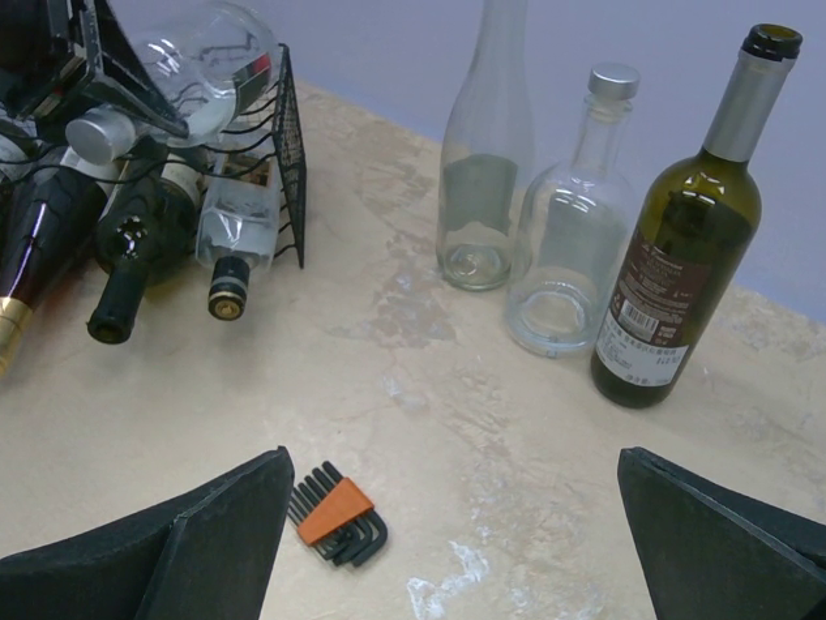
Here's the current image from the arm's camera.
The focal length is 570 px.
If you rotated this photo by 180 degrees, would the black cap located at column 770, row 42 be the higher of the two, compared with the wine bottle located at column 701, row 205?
no
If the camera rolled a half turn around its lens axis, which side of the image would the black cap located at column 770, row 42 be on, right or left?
left
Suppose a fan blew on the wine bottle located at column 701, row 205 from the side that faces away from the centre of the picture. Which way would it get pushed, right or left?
left
